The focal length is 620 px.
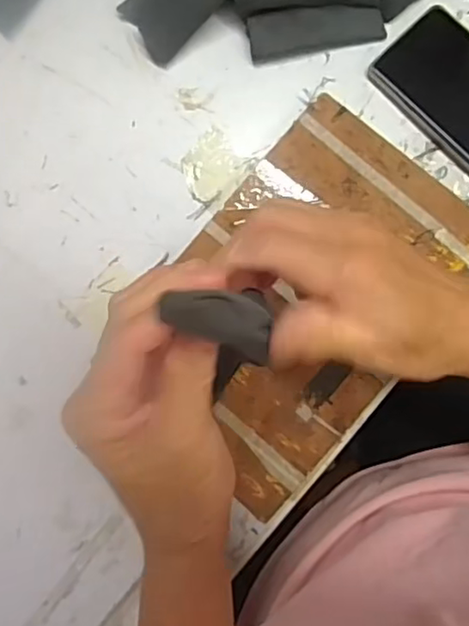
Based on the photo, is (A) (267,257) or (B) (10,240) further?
(B) (10,240)

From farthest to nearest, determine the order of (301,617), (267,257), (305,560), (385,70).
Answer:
1. (385,70)
2. (305,560)
3. (301,617)
4. (267,257)

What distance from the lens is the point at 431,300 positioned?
0.886 feet

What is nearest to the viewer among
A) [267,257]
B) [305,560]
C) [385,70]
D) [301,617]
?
[267,257]

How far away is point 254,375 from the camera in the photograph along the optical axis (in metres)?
0.459

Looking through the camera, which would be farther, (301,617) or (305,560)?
(305,560)

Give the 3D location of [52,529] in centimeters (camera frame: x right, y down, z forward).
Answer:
(-13.7, 16.3, 48.3)

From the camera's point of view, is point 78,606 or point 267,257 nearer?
point 267,257

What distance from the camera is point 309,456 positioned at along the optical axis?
0.453 m

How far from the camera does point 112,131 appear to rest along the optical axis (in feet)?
1.621

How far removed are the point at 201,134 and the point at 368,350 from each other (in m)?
0.288

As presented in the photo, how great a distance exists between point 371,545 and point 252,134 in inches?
11.89

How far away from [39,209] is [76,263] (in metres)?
0.054

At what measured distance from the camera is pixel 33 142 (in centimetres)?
50.0

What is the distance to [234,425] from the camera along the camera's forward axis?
0.458 metres

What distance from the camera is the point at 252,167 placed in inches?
18.56

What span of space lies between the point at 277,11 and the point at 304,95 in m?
0.065

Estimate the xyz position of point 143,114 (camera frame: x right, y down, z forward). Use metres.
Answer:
(-0.073, -0.160, 0.492)

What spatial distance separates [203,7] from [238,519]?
0.385 metres

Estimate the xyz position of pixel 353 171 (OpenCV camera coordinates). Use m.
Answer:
(0.089, -0.106, 0.455)

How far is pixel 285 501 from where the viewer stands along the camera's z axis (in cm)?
45.5

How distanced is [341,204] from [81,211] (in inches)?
8.08

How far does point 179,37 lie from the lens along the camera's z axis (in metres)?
0.479
